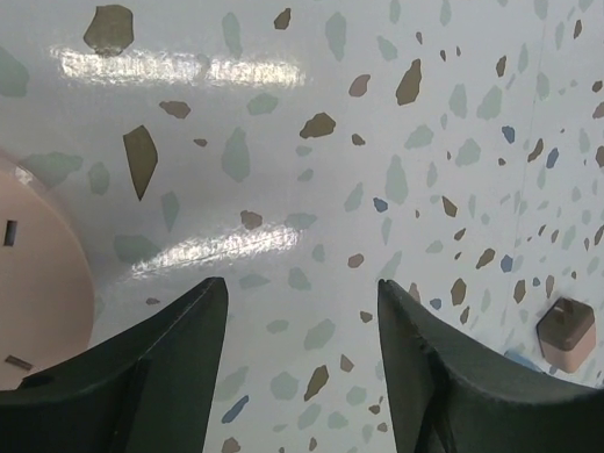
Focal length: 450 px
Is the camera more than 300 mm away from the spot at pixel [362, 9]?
Nope

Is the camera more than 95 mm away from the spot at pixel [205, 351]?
Yep

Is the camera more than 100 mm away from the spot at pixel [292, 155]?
Yep

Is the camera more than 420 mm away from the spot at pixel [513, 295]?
Nope

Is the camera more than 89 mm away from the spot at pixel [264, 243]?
Yep

